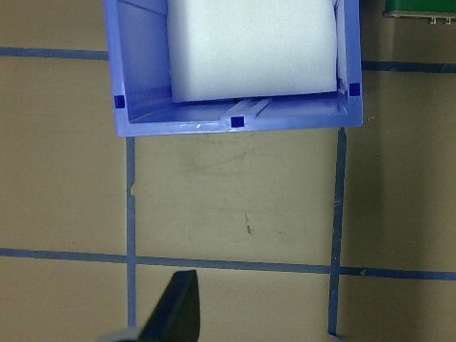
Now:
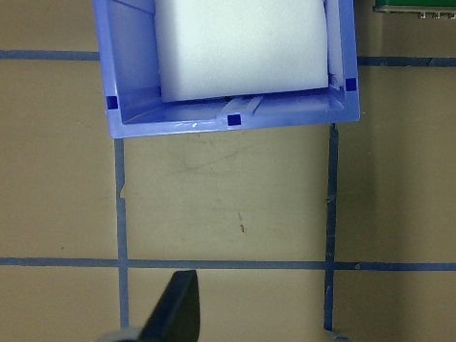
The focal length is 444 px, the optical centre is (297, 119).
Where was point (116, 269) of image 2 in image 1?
[125, 265]
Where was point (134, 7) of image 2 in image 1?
[146, 8]
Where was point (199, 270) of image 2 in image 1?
[204, 270]
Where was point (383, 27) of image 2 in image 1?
[394, 32]
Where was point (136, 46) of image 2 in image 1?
[147, 47]
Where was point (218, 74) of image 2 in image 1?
[227, 76]
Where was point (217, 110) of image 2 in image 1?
[223, 112]
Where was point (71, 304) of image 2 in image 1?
[81, 297]
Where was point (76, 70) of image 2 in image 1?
[91, 69]
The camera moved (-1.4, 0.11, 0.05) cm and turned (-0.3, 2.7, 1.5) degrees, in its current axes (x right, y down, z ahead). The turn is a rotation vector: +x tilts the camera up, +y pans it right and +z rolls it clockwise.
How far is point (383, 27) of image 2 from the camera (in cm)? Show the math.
In image 1: (394, 32)
Lens distortion: small
With the camera's turn undone = (394, 32) rotated by (0.3, -2.7, -1.5) degrees = (370, 28)
Disparity in x = 370 - 383 = -13 px
Pixels from centre = 370 - 297 = 73 px
Depth = (focal length * move right - pixels from centre * move ahead) / disparity = (444 * (-1.4) - 73 * 0.05) / (-13) = (-621.6 - 3.65) / (-13) = -625.25 / (-13) = 48.1 cm
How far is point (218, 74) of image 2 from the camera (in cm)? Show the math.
In image 1: (227, 76)
Lens distortion: small
With the camera's turn undone = (227, 76) rotated by (0.3, -2.7, -1.5) degrees = (204, 75)
Disparity in x = 204 - 218 = -14 px
Pixels from centre = 204 - 297 = -93 px
Depth = (focal length * move right - pixels from centre * move ahead) / disparity = (444 * (-1.4) - (-93) * 0.05) / (-14) = (-621.6 - (-4.65)) / (-14) = -616.95 / (-14) = 44.1 cm
